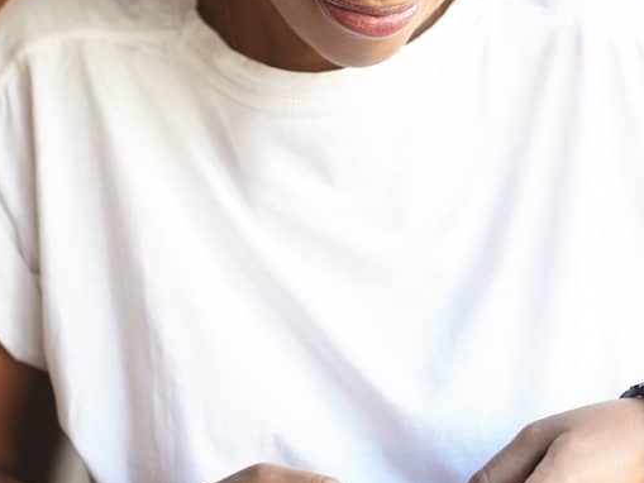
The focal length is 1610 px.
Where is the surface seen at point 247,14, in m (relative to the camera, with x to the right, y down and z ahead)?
(-0.06, -0.18, 1.27)

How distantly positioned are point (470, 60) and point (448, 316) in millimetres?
203

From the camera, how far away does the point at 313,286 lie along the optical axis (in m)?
1.24

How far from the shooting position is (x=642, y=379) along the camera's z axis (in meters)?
1.24

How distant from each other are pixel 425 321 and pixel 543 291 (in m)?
0.09

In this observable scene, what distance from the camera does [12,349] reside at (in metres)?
1.26

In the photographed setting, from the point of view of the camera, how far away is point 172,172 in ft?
4.17

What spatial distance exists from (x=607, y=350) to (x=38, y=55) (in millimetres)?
506

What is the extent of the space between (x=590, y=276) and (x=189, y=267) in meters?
0.31

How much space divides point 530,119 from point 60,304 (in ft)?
1.29

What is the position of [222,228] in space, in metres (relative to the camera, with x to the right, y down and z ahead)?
(-0.08, -0.01, 1.26)

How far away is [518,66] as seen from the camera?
1.27m

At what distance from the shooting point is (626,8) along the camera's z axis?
1.27m

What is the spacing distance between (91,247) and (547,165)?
0.36 metres

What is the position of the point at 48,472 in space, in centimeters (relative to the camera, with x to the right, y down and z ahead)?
(-22, 19, 134)

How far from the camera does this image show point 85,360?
126 centimetres

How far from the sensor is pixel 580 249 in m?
1.23

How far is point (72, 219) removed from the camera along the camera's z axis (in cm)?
128
